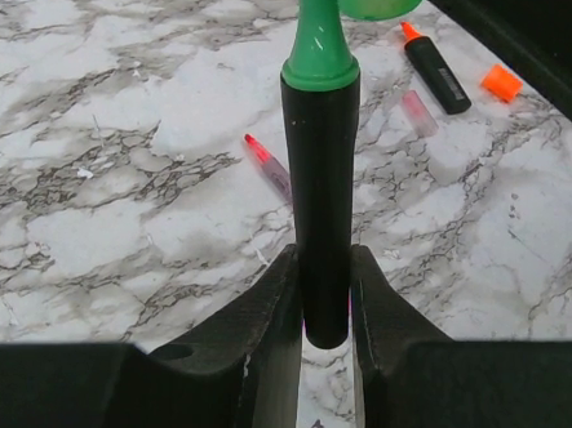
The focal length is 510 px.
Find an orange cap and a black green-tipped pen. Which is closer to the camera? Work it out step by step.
Orange cap: at (500, 80), depth ≈ 44.1 cm
Black green-tipped pen: at (319, 74), depth ≈ 9.6 cm
Comparison: 9.6 < 44.1
Closer to the camera: black green-tipped pen
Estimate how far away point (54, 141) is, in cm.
30.1
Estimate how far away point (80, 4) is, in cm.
36.3
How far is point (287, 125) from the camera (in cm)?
10.5
